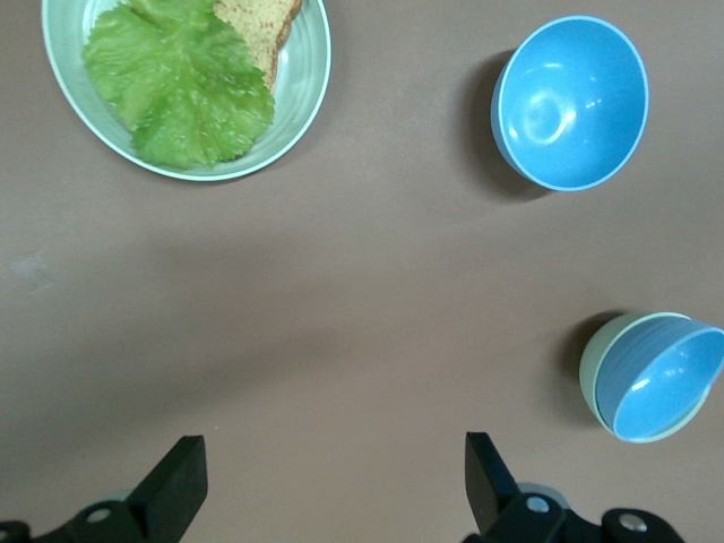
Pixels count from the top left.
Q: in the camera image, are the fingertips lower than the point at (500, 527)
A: Nope.
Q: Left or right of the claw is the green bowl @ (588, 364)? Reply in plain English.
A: To line up with the green bowl @ (588, 364), the gripper must shift right.
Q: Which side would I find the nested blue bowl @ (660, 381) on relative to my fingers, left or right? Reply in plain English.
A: In the photo, the nested blue bowl @ (660, 381) is found to the right of the gripper.
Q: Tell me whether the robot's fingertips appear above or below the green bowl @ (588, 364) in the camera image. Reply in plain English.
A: The robot's fingertips appear below the green bowl @ (588, 364) in the camera image.
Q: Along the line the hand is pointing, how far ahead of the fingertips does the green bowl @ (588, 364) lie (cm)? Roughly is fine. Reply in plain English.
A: The forward offset of the green bowl @ (588, 364) from the gripper's fingertips along the tool axis is 26 cm.
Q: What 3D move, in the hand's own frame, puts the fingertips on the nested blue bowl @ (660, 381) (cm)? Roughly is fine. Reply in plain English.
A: The fingertips will meet the nested blue bowl @ (660, 381) after a gripper-frame move of 32 cm right, 7 cm down and 28 cm forward.
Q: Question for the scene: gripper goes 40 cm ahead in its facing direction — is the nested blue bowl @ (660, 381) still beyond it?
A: Nope.
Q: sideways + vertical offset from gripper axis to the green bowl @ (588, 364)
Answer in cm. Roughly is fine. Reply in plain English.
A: Aligning the claw with the green bowl @ (588, 364) in the gripper's frame takes 23 cm right and 5 cm down.
